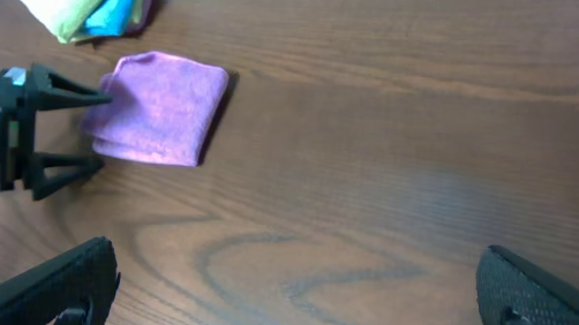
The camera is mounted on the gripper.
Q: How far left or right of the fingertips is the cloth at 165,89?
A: Left by 6.0 in.
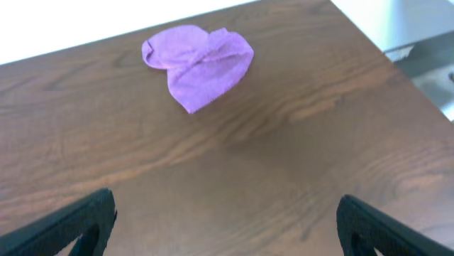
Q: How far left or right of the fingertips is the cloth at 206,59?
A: Left by 1.6 in.
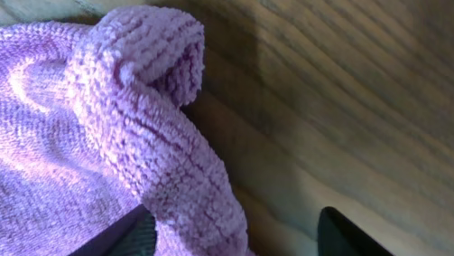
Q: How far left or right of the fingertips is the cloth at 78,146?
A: Left by 2.3 in.
